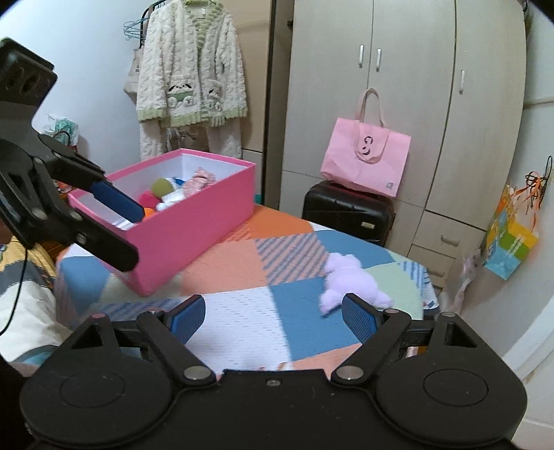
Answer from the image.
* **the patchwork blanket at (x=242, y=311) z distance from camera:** 32.1 centimetres
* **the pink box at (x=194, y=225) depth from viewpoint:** 36.7 centimetres
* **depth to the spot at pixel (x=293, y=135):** 112.4 centimetres
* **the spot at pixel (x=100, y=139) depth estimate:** 124.4 centimetres
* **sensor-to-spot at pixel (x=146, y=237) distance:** 29.0 centimetres
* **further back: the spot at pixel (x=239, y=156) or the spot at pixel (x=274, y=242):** the spot at pixel (x=239, y=156)
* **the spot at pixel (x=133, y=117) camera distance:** 137.2 centimetres
